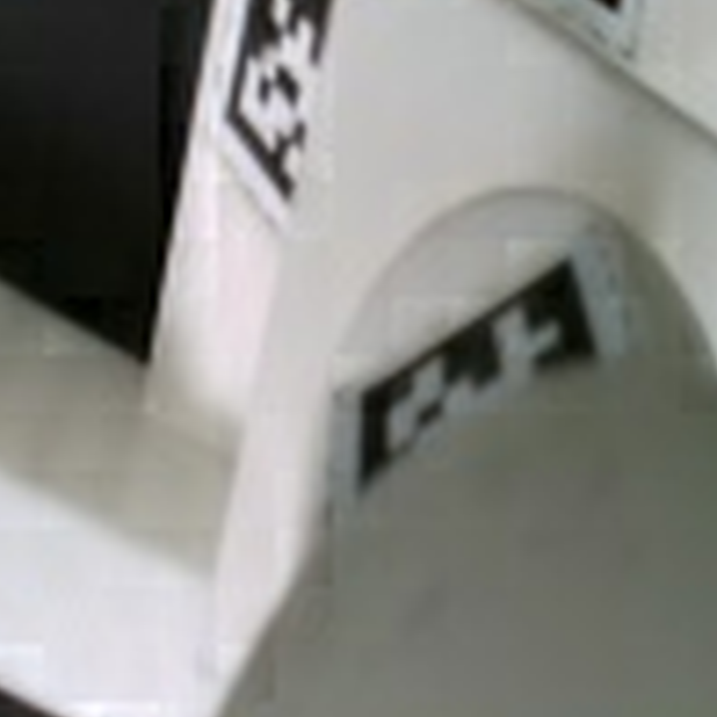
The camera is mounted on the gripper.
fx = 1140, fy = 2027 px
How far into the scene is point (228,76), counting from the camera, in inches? Close to 7.0 inches.
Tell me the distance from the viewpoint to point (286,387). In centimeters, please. Approximately 13.1 centimeters.
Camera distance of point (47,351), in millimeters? I'd say 194 millimeters.
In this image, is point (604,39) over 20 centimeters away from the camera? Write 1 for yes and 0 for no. 0
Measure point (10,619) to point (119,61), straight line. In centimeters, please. Looks like 5.1 centimeters.
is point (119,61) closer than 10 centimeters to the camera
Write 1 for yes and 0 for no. 0
